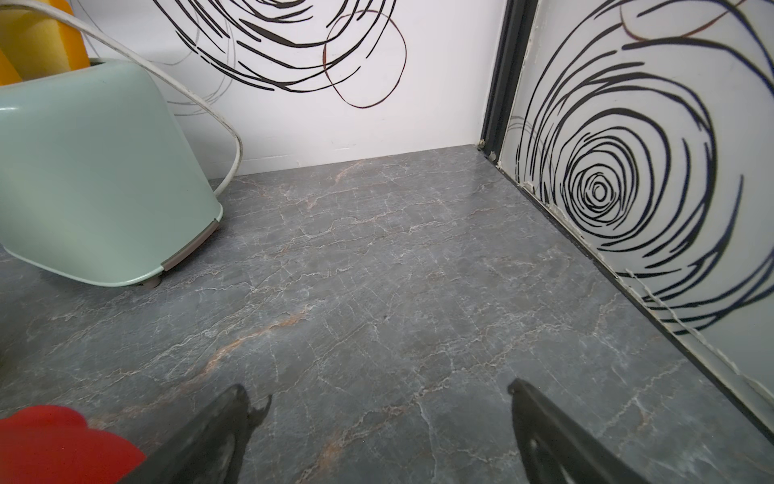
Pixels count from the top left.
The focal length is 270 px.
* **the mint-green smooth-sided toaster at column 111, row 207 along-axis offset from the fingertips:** 13.8 centimetres
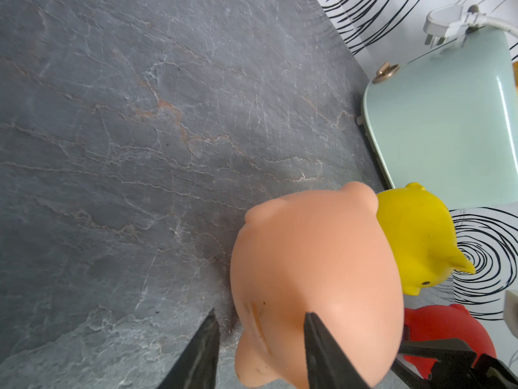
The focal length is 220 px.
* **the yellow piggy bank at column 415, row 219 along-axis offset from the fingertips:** 13.6 centimetres
